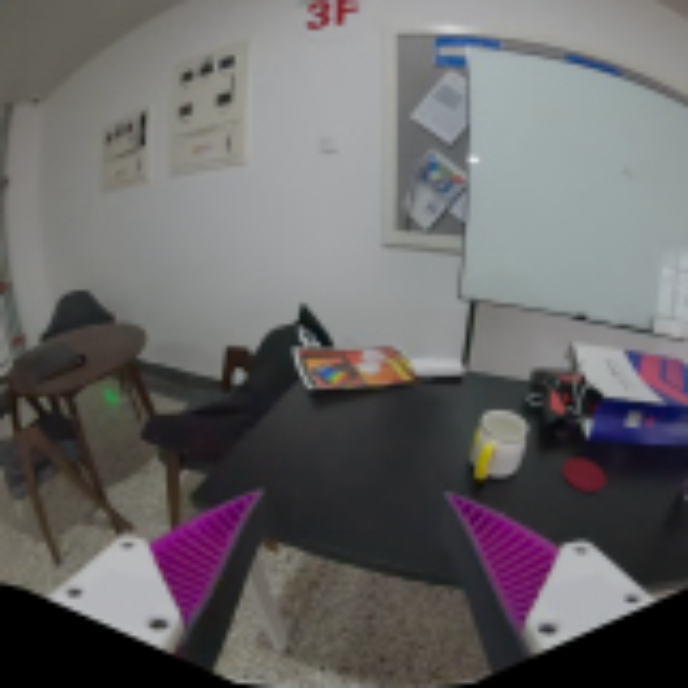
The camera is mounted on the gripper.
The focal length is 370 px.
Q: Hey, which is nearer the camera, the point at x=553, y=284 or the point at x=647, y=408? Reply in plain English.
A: The point at x=647, y=408, I think.
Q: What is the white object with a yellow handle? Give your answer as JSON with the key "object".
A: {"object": "mug"}
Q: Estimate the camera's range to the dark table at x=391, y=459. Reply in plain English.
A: About 61.7cm.
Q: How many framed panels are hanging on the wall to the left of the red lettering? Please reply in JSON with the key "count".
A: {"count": 2}
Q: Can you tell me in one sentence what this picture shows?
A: A gripper with two purple-ridged fingers reaches towards a black table holding a mug, a magazine and other items, in a white-walled room with chairs, a round table and a whiteboard.
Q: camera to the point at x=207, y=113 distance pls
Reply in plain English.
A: Maybe 161.4cm.
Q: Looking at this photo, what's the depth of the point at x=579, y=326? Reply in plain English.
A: Roughly 139.1cm.
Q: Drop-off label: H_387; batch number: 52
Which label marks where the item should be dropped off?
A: The drop-off label is H_387.
